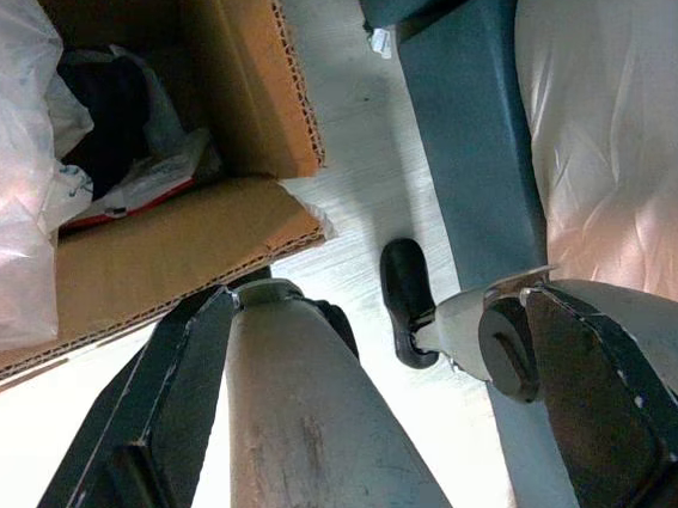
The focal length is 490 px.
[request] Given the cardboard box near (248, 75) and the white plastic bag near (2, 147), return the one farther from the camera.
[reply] the cardboard box
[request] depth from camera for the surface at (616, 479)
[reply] 7.7 centimetres
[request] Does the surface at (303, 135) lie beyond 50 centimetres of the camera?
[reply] no
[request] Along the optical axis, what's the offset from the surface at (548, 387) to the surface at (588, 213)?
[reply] 33.4 centimetres
